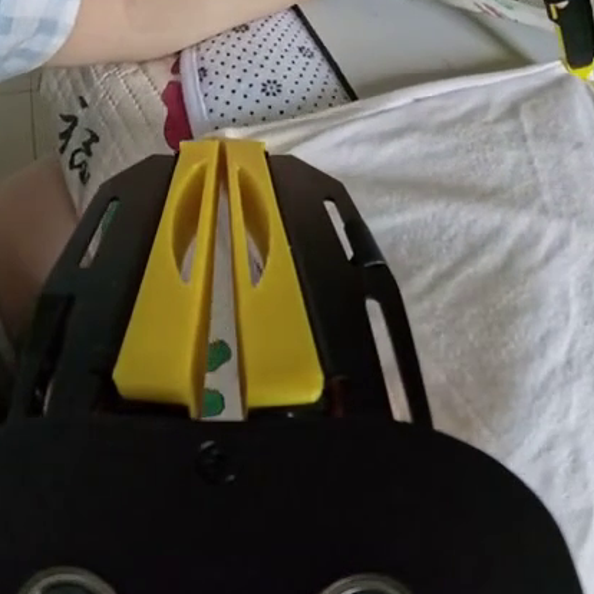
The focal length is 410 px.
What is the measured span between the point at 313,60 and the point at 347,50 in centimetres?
2.8

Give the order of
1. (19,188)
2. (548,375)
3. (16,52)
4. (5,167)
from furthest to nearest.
(5,167) > (19,188) > (548,375) > (16,52)

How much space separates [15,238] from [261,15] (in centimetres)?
32.1

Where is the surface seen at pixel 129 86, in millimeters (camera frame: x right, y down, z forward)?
(-104, -126, 212)

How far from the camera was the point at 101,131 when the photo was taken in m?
0.230

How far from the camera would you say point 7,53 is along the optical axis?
0.457ft

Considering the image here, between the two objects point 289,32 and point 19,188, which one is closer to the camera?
point 289,32

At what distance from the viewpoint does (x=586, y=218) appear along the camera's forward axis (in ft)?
0.777

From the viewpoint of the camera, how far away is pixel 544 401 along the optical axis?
19.1 cm

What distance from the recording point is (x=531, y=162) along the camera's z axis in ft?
0.795

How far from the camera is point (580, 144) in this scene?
0.869 feet

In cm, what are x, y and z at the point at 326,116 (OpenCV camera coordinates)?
(1.7, -9.1, 19.5)

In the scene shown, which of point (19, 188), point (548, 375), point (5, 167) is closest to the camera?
point (548, 375)

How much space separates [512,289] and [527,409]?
2.41 inches

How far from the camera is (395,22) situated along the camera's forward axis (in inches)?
9.77

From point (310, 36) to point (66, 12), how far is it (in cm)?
14.7

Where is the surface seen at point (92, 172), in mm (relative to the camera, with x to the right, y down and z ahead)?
(-143, -80, 249)

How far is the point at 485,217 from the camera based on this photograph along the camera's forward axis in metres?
0.214

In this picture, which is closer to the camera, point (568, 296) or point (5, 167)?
point (568, 296)

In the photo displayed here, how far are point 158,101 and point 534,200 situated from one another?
9.45 inches

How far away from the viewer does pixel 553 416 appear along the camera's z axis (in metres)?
0.191

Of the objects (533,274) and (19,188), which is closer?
(533,274)

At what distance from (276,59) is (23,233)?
1.007 ft
